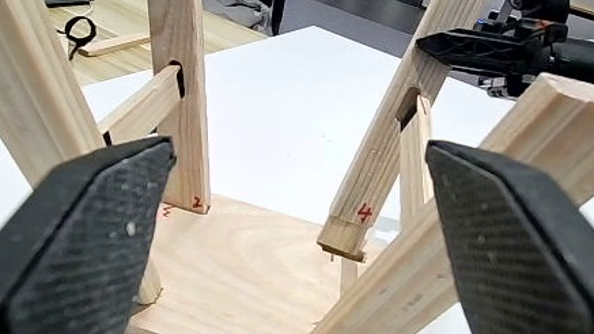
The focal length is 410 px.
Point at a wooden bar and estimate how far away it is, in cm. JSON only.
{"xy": [147, 107], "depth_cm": 20.8}
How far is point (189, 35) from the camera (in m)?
0.235
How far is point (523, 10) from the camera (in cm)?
32.3
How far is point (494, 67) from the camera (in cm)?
30.1
